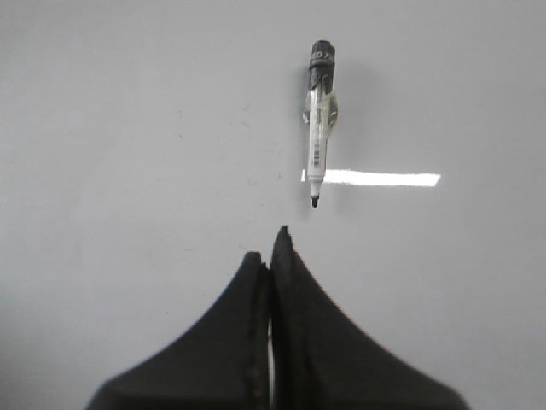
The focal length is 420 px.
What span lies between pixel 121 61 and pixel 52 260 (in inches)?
7.04

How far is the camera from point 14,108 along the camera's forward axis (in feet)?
1.19

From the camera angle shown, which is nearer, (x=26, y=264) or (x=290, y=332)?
(x=290, y=332)

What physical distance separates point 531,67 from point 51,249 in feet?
1.44

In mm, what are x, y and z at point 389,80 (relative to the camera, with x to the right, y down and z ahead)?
(100, -91, 362)

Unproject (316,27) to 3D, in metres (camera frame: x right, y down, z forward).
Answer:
(0.037, -0.137, 0.364)

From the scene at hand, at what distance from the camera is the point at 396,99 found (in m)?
0.36

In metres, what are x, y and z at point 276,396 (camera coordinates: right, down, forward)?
(0.001, 0.050, 0.101)

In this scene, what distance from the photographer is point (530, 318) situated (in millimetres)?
355

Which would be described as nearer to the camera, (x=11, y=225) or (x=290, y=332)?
(x=290, y=332)

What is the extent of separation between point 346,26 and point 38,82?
0.27m

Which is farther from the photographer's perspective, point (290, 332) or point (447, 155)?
point (447, 155)

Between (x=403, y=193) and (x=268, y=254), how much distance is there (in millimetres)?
127

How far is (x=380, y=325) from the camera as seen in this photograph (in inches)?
13.96

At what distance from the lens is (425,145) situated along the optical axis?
36.1 cm

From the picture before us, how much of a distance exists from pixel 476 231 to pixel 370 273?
0.317ft

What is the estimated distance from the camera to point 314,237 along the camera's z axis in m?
0.36

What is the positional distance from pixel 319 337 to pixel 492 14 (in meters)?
0.38

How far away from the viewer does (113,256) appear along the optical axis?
0.36 m

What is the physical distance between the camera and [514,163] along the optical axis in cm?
36.0

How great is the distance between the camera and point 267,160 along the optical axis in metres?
0.36
